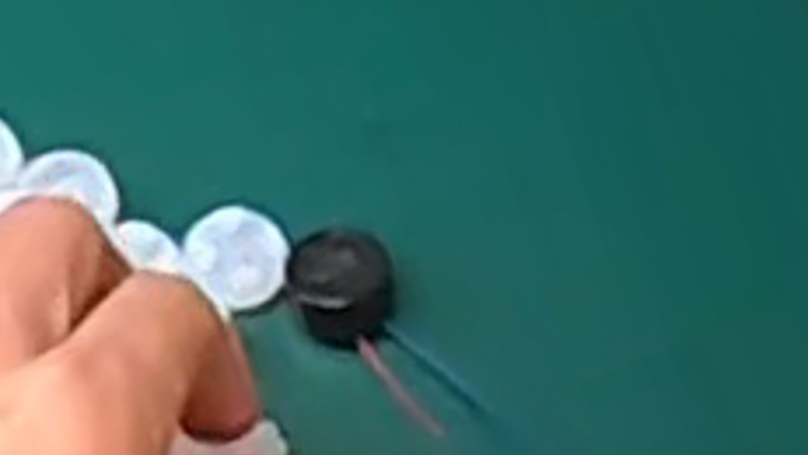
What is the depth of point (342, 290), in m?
0.421
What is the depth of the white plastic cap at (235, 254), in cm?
43.2
